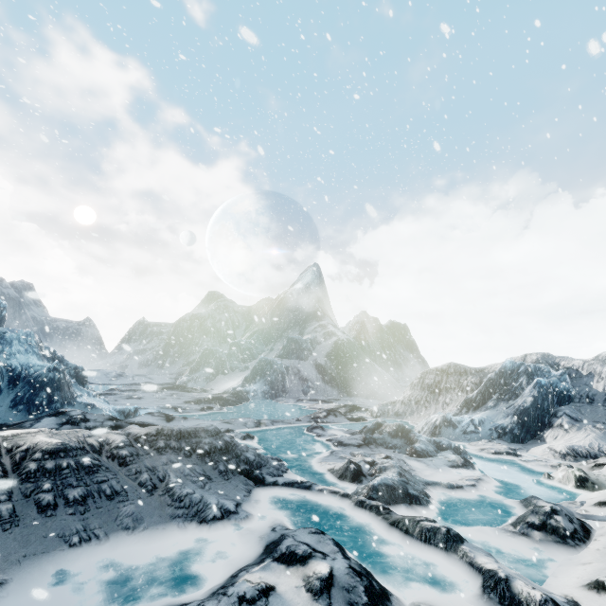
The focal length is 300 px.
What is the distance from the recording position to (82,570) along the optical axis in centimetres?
516

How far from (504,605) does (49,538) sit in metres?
7.74

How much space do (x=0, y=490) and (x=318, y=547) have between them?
637 cm

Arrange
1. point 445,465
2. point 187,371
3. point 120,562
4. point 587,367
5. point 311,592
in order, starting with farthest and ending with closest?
point 187,371 > point 587,367 > point 445,465 > point 120,562 > point 311,592

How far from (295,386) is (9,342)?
34070mm

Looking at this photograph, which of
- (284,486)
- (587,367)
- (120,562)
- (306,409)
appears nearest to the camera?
(120,562)

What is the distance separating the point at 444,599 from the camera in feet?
15.8

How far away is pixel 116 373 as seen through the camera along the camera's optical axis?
65.4 meters

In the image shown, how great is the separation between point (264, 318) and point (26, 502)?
6665cm

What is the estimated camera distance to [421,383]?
28.8m

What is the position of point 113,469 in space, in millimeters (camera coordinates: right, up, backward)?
(-4829, -4227, -7707)

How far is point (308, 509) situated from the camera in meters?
8.14

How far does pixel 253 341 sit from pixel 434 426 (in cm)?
4994

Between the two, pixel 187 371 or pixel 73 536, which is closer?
pixel 73 536

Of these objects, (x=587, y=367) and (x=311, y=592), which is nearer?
(x=311, y=592)

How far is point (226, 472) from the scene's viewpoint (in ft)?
28.7

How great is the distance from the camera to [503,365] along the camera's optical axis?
22938 mm

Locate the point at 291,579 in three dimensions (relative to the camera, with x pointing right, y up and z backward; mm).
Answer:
(-182, -4252, -4668)

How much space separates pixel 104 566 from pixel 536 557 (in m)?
8.28

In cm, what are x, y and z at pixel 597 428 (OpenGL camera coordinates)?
(1552, -662, -1600)

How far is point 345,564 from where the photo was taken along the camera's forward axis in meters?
4.90

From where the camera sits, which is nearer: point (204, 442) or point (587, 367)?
point (204, 442)

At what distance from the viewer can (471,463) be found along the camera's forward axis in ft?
40.8
